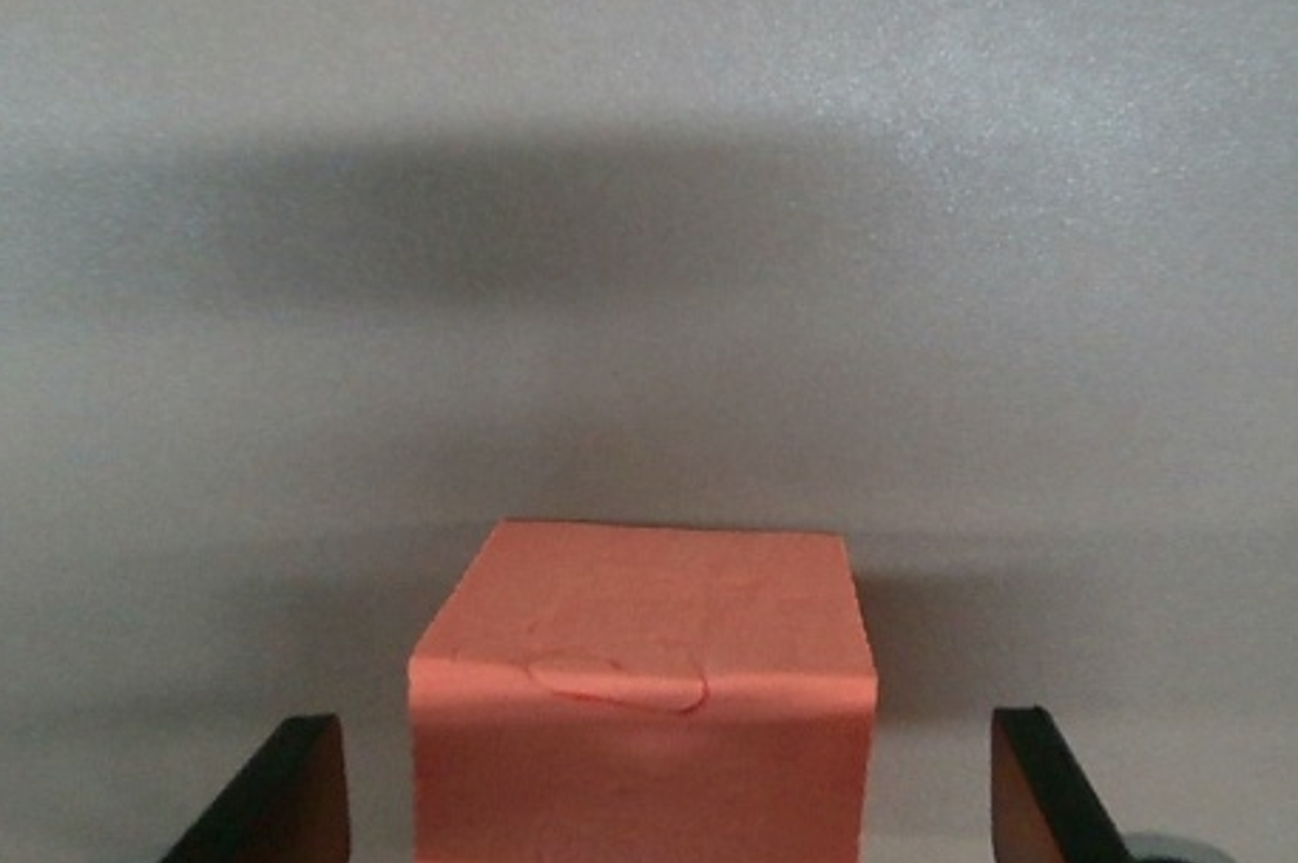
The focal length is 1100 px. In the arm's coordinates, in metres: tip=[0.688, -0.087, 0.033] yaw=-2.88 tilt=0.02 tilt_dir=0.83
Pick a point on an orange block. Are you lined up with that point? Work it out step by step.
Orange block: at (643, 702)
Going straight down, the gripper lands at: (670, 730)
Error right in the picture ≈ -0.003 m
Error up in the picture ≈ 0.012 m
Picture right, in the arm's axes = (cos(yaw), sin(yaw)) = (cos(-2.88), sin(-2.88)) = (-0.966, -0.259)
Picture up, in the arm's axes = (-sin(yaw), cos(yaw)) = (0.259, -0.966)
Move = error right × picture right + error up × picture up = -0.003 × (-0.966, -0.259) + 0.012 × (0.259, -0.966) = (0.006, -0.011) m
Goal = tip + move = (0.688, -0.087) + (0.006, -0.011) = (0.694, -0.098) m
Length of the move = √(0.006² + (-0.011)²) = 0.013 m
Lined up (within 0.02 m)? 0.013 < 0.02, so yes
